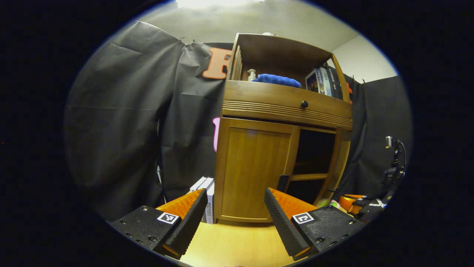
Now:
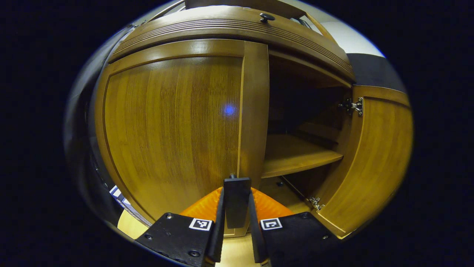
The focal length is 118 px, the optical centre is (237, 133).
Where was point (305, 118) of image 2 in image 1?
[320, 152]
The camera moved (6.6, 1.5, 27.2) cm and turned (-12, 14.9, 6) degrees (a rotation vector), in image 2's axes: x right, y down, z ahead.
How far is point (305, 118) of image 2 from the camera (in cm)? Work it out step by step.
Same point in image 1: (320, 152)
Lens distortion: too large to triangulate
Depth ≈ 38.2 cm
